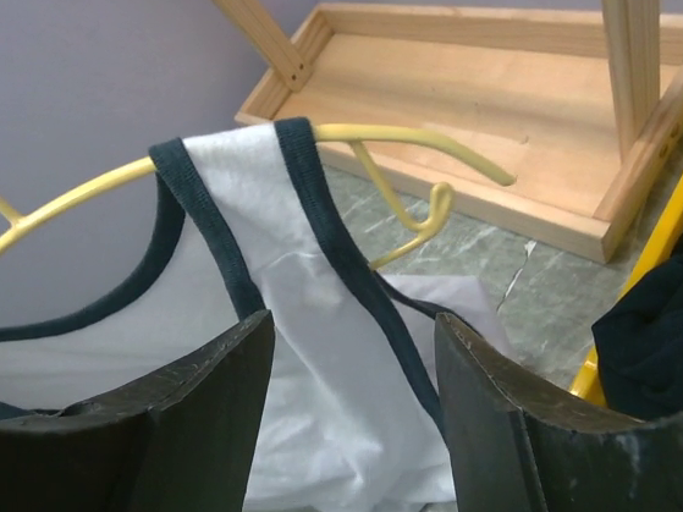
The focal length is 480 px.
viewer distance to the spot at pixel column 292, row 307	10.3 inches
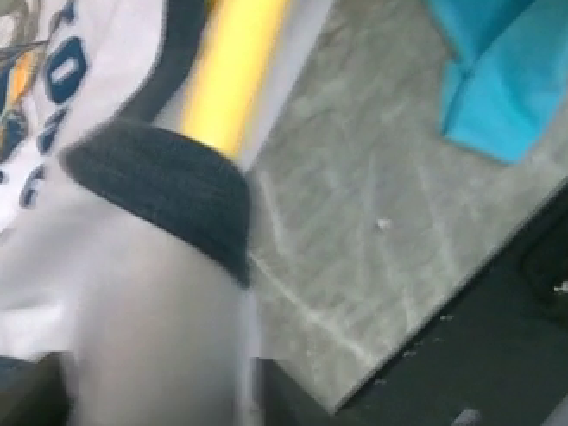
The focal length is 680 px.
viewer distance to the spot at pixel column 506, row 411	20.0 inches
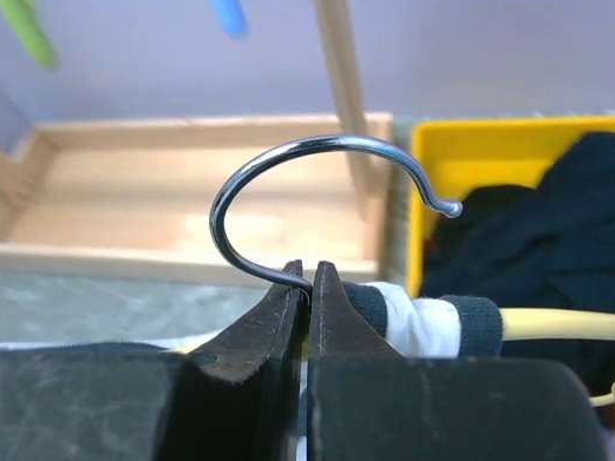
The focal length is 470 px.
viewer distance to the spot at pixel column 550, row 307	15.7 inches
